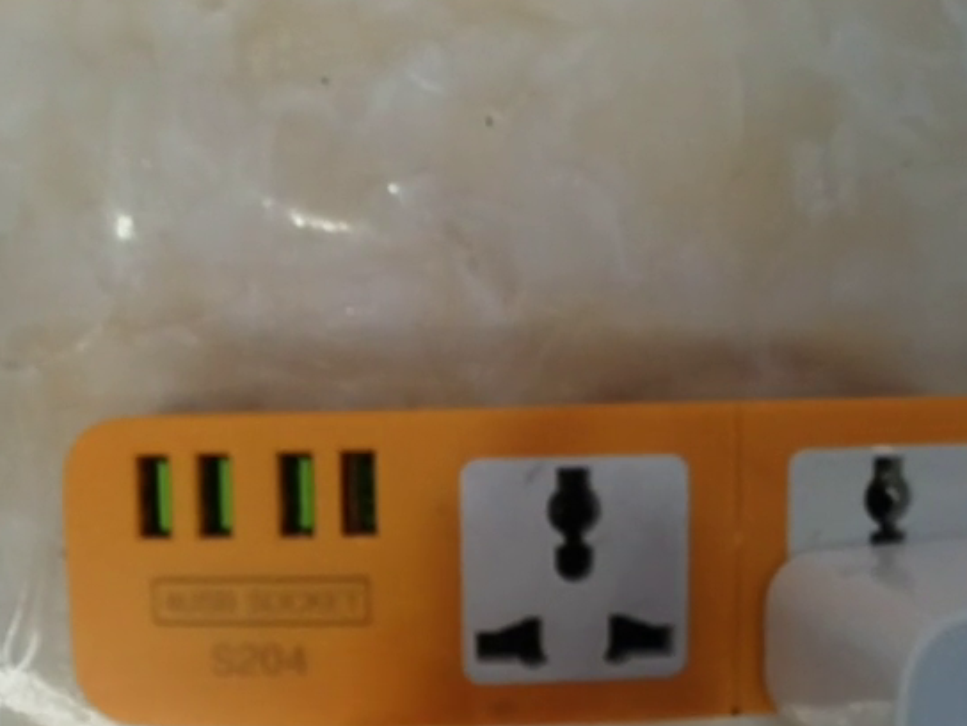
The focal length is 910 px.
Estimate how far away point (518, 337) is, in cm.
16.3
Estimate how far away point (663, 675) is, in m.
0.13
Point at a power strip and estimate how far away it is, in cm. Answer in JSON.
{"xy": [562, 564], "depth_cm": 13.4}
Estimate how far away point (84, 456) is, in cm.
13.5
